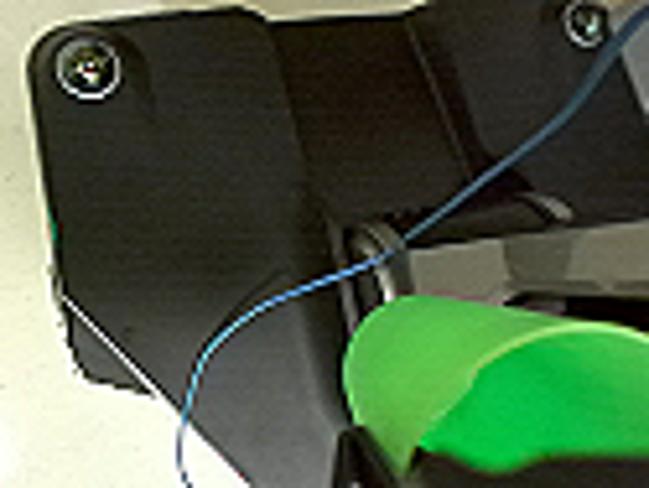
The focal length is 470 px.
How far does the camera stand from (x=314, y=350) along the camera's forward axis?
390 millimetres

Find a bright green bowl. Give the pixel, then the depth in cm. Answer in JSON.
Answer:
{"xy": [526, 391], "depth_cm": 17.1}

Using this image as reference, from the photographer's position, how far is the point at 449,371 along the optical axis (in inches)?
4.89

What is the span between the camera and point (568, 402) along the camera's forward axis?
0.518 ft

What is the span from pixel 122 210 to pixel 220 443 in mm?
207

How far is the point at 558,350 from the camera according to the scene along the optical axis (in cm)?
15.6

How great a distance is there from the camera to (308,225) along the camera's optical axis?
41.3 cm

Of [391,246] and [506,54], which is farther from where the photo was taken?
[506,54]

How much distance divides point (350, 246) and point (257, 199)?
9.7cm

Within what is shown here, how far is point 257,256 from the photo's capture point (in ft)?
1.313

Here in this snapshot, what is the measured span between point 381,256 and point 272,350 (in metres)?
0.122

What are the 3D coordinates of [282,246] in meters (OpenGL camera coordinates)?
(-0.036, -0.002, -0.406)

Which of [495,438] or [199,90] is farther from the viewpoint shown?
[199,90]

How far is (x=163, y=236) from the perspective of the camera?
388 millimetres

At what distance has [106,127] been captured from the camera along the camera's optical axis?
393mm

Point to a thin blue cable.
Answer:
(360, 272)

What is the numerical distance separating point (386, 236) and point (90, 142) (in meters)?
0.260

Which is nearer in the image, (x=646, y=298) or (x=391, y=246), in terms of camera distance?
(x=646, y=298)

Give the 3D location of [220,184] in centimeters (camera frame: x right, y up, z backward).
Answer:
(-9.1, 5.2, -40.7)
